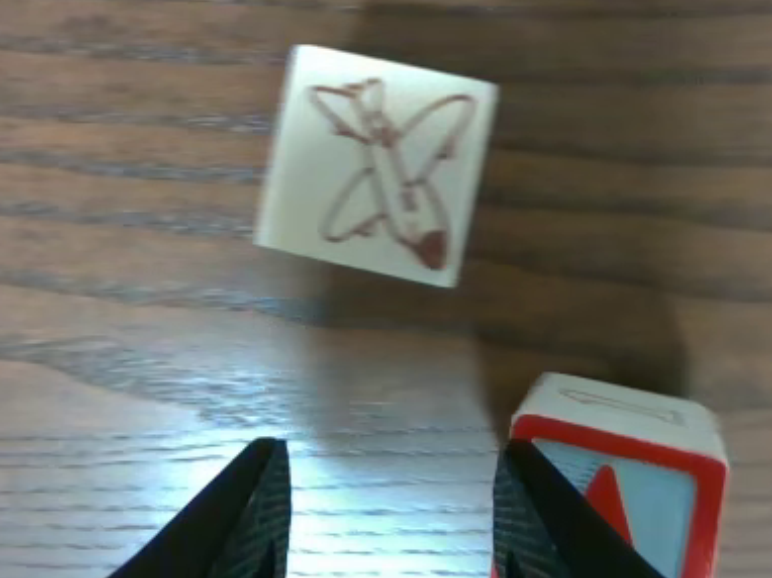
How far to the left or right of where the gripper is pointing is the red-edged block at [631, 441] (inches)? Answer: right 1.5 in
